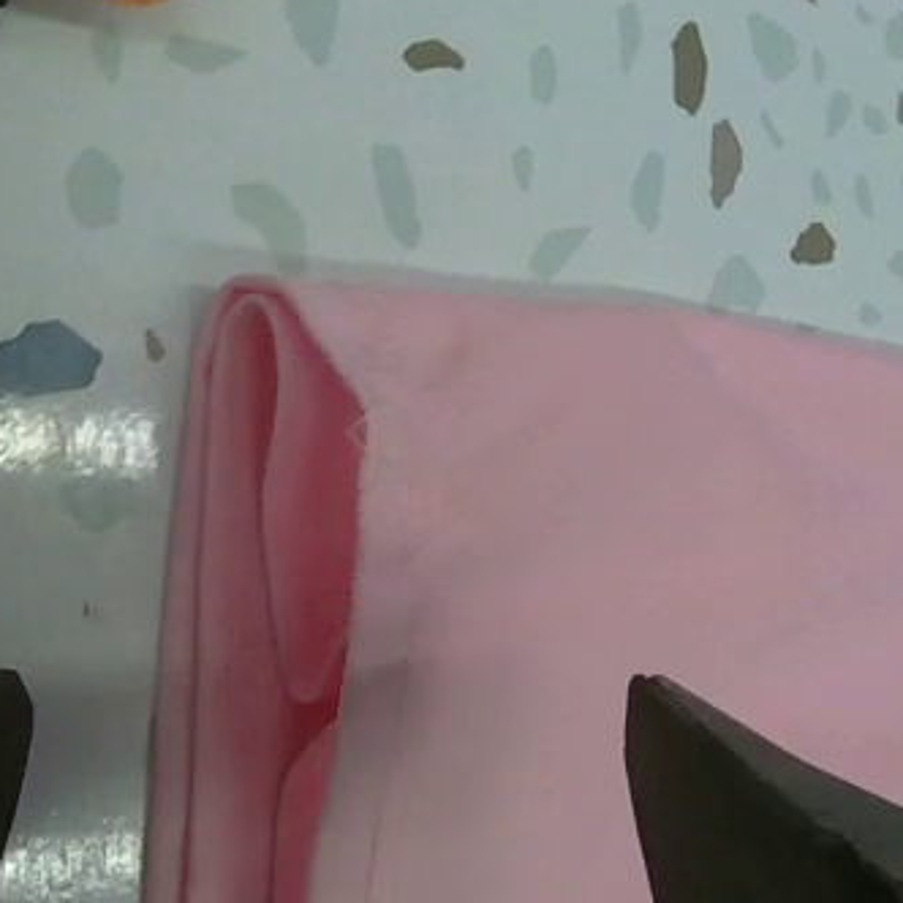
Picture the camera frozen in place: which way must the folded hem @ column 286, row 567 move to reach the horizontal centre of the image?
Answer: right
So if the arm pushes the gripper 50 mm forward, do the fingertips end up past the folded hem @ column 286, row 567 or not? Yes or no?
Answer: Yes.
